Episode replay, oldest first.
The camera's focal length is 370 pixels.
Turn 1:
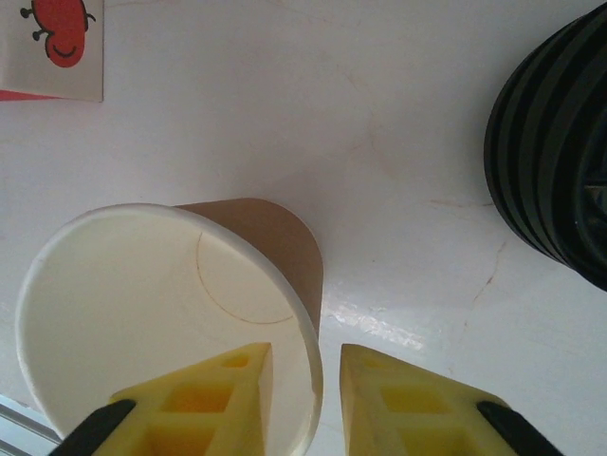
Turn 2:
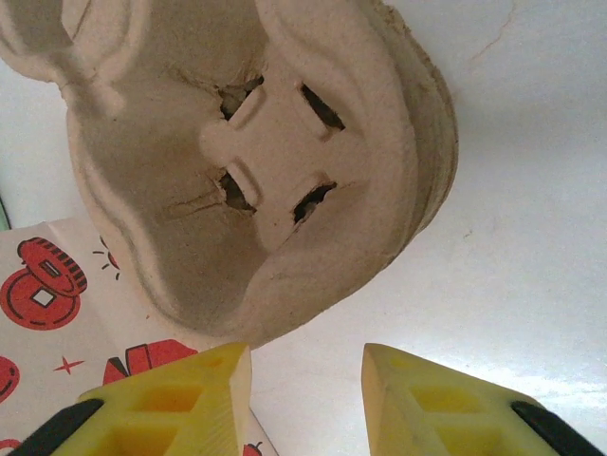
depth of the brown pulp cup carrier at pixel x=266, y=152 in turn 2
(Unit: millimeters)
134
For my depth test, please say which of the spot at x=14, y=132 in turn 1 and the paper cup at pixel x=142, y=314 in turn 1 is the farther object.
spot at x=14, y=132 in turn 1
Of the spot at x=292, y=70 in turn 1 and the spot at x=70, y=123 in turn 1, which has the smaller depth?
spot at x=292, y=70 in turn 1
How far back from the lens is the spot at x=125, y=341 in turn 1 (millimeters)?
136
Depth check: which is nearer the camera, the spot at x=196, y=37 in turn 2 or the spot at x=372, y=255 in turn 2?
spot at x=372, y=255 in turn 2
